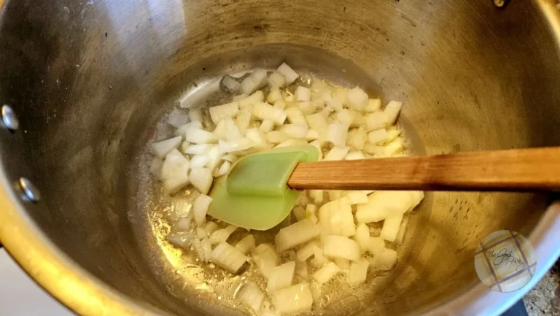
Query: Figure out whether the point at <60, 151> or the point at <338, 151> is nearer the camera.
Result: the point at <60, 151>
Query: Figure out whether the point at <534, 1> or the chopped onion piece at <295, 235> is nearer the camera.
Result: the point at <534, 1>
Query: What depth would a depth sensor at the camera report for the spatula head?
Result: roughly 0.347 m
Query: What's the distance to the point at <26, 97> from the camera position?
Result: roughly 0.312 m
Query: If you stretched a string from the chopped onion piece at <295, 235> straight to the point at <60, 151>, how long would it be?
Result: roughly 0.150 m
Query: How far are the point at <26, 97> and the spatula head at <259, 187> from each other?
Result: roughly 0.141 m
